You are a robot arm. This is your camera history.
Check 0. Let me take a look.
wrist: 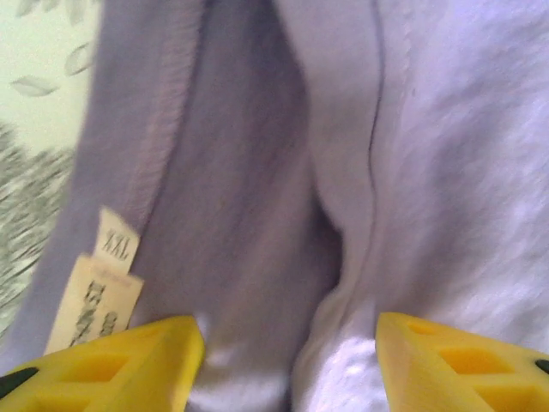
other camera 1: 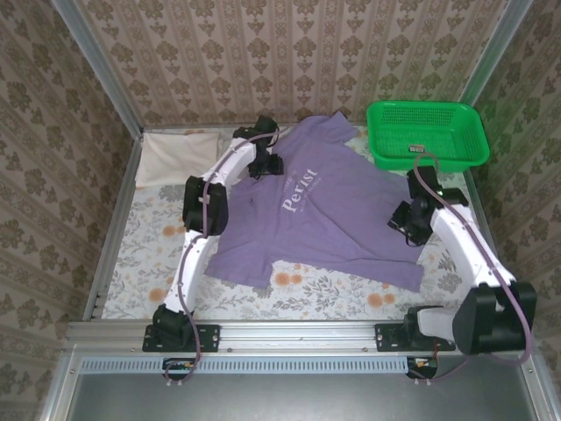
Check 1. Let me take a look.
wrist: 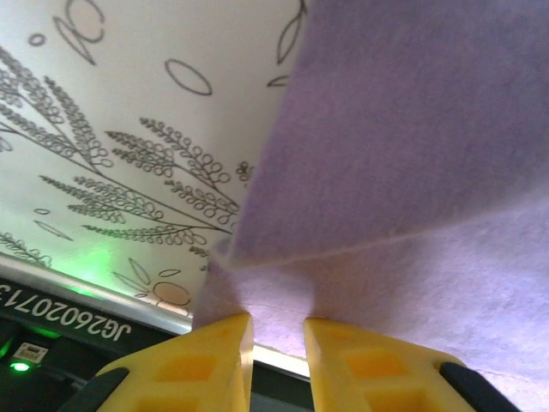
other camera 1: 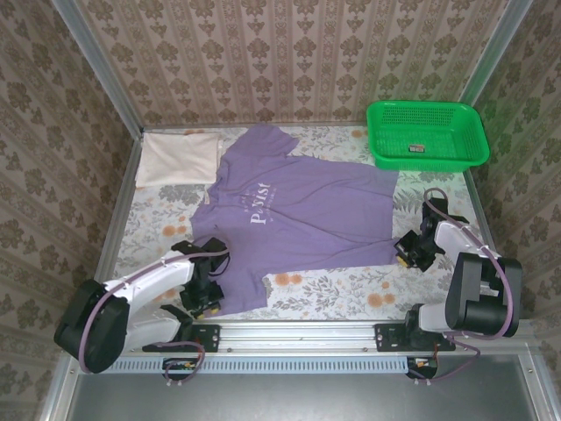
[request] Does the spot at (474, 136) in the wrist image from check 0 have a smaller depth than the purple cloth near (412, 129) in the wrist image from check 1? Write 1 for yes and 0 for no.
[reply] 0
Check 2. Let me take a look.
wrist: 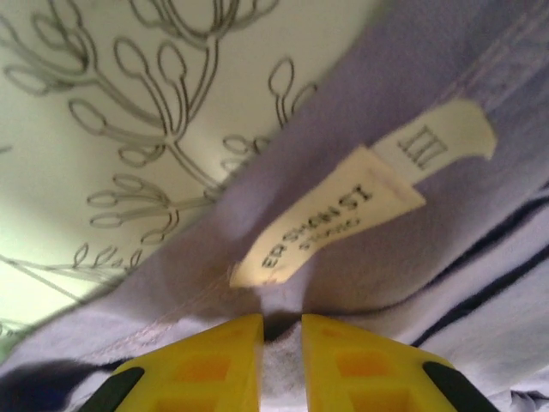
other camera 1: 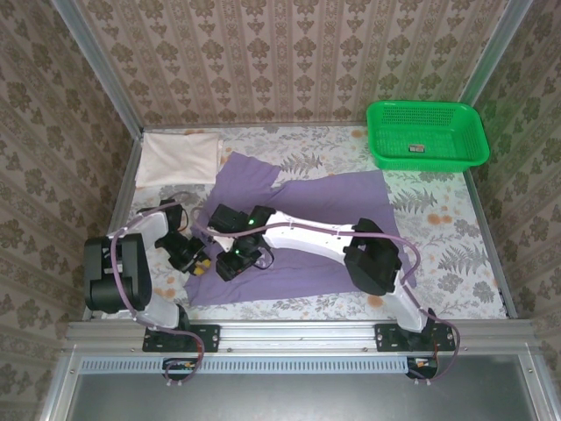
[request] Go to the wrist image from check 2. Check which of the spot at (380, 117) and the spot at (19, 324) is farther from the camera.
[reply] The spot at (19, 324)
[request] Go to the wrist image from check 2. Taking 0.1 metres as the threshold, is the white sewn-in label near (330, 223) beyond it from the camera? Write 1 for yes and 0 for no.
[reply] 0
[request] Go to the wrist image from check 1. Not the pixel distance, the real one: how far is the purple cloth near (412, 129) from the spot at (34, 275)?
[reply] About 0.11 metres
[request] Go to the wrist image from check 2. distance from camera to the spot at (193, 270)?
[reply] About 0.08 metres
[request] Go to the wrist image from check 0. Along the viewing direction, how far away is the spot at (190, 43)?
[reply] About 0.07 metres
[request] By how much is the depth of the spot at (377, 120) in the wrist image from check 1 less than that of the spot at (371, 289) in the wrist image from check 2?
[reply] 0.03 metres
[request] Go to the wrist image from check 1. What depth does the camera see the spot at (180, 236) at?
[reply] About 0.08 metres
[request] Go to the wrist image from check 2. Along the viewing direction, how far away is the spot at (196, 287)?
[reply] About 0.08 metres
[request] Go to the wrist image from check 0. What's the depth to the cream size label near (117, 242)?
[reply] About 0.08 metres
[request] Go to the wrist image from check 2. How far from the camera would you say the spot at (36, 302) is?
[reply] About 0.08 metres
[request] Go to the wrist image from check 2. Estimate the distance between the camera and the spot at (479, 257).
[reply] About 0.08 metres
